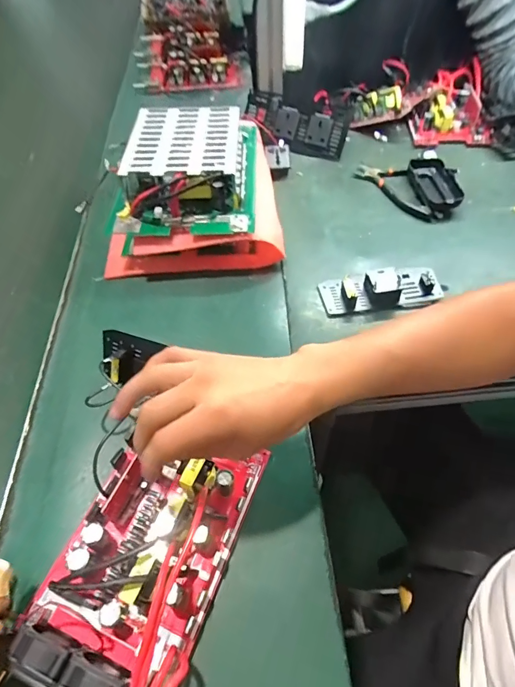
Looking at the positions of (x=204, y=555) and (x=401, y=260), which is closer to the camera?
(x=204, y=555)

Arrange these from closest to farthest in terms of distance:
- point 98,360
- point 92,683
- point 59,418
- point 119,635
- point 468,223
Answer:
point 92,683 < point 119,635 < point 59,418 < point 98,360 < point 468,223

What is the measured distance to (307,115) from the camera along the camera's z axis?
652mm

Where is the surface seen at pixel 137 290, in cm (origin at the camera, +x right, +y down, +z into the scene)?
(-15.4, -6.9, 51.2)

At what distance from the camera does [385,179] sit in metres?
0.620

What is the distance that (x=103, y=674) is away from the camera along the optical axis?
0.250 metres

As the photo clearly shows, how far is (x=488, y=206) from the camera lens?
1.870 ft

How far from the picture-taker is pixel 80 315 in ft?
1.590

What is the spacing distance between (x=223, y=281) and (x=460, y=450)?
1.251 feet

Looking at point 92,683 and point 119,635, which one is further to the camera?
point 119,635

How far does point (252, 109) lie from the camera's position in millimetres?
700

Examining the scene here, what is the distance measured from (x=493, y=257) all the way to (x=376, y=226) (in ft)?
0.521

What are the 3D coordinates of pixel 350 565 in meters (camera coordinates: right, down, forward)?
(0.215, 0.514, 0.925)

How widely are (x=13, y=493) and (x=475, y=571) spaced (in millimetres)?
478

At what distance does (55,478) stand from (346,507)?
0.776 meters

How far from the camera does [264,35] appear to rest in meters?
0.587

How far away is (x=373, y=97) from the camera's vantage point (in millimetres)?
695

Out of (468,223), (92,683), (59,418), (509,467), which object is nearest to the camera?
(92,683)

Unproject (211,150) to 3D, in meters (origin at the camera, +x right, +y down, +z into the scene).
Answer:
(-0.057, -0.239, 0.495)

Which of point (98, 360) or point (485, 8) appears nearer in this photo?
point (98, 360)

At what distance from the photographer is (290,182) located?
632 millimetres

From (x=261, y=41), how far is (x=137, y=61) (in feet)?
1.552

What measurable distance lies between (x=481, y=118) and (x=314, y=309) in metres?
0.511
